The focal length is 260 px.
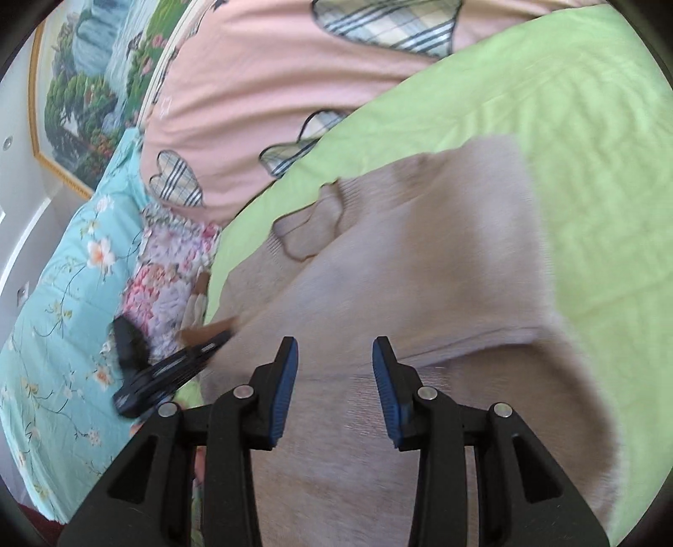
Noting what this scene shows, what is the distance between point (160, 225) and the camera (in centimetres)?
61.8

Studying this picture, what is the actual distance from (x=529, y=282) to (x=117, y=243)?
2.830 feet

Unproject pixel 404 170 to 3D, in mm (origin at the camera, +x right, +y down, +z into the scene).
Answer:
(73, -112, 243)

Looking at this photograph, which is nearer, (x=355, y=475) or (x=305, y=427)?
(x=355, y=475)

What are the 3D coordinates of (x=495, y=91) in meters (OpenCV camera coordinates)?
(0.181, -0.210, 0.189)

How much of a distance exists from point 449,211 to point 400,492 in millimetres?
210

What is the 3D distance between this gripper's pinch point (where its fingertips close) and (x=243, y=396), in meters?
0.062

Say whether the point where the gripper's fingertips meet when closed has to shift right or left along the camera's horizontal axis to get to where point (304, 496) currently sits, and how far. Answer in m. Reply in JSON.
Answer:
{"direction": "left", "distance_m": 0.026}

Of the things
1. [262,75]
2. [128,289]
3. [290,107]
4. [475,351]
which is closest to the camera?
[475,351]

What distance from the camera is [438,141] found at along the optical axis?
0.789ft

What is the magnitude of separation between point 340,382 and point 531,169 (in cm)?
24.2

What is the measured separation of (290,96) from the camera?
34.3 centimetres

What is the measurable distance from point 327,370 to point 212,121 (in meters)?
0.465

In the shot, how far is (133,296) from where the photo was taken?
525mm

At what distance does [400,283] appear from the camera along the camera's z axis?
20.0 cm

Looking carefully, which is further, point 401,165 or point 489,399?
point 401,165

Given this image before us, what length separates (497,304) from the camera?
12.9 cm

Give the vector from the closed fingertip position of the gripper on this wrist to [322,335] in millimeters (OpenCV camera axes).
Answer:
(-12, 16, 106)

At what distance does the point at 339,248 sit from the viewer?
9.78 inches

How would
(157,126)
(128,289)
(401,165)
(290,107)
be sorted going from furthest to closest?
(128,289) → (157,126) → (290,107) → (401,165)

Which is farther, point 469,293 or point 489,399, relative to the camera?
point 469,293

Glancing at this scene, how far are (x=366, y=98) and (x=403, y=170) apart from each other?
199mm

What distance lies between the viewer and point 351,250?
9.51 inches

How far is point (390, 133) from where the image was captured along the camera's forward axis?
298mm

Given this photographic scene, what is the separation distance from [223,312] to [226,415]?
0.391 meters

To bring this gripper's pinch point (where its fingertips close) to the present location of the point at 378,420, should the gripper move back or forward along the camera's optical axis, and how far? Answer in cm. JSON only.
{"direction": "forward", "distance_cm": 3.3}

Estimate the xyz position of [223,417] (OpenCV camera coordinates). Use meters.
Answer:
(-0.034, 0.042, 0.065)
